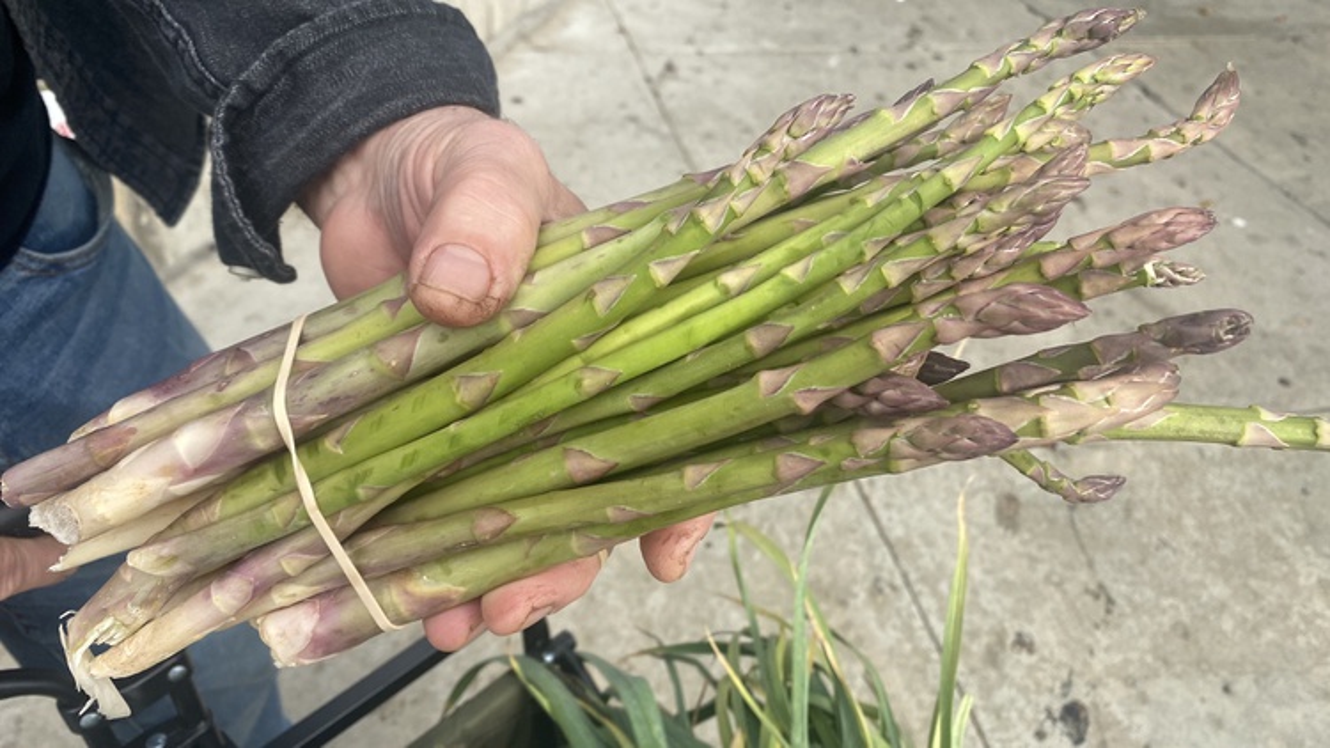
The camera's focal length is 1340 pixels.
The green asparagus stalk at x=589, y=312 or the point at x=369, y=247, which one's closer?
the green asparagus stalk at x=589, y=312
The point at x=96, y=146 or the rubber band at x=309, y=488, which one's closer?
the rubber band at x=309, y=488
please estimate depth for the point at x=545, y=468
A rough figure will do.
28 cm
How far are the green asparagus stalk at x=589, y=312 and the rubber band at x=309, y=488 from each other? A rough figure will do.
7 cm
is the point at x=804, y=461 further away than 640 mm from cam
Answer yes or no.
no
